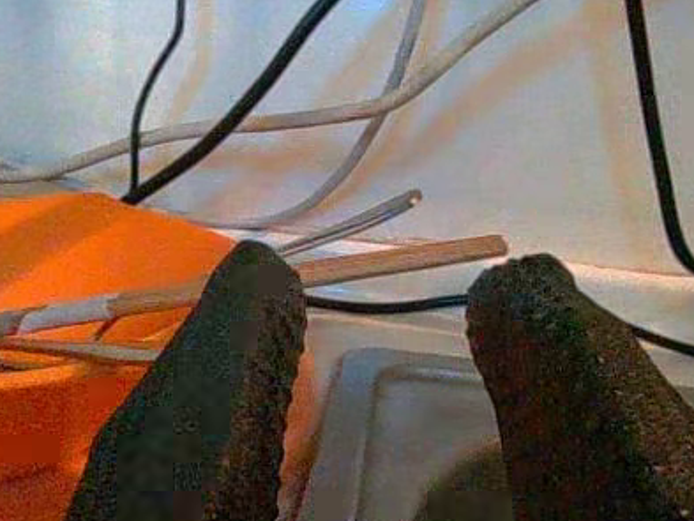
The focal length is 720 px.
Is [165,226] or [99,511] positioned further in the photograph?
[165,226]

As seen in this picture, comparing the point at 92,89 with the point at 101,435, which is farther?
the point at 92,89

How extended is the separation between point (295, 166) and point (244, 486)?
1.061ft

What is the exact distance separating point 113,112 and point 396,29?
0.163 metres

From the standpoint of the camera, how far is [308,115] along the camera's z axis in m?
0.320

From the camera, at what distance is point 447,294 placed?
0.387 metres

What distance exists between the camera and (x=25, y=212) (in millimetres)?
308

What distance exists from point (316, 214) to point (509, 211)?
0.105 m

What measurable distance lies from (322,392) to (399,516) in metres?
0.084

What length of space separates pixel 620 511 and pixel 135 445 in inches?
1.79

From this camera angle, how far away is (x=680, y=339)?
0.365 m

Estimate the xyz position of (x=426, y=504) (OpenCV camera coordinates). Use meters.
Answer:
(0.027, 0.082, 0.241)

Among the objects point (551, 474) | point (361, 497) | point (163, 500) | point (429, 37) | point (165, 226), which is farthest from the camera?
point (429, 37)

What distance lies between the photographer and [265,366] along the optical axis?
78 mm

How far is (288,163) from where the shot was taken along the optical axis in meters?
0.381

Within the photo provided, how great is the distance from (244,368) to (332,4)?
24.3 cm

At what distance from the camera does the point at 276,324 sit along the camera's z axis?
3.43 inches

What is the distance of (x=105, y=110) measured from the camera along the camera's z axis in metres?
0.390

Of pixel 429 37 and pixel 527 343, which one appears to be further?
pixel 429 37

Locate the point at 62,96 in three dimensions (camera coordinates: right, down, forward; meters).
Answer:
(-0.160, -0.093, 0.391)

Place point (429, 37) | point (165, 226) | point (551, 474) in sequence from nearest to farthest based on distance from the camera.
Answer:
point (551, 474) < point (165, 226) < point (429, 37)

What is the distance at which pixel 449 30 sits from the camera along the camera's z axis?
349mm

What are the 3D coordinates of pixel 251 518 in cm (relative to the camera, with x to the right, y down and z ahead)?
(-0.9, 2.4, 6.8)
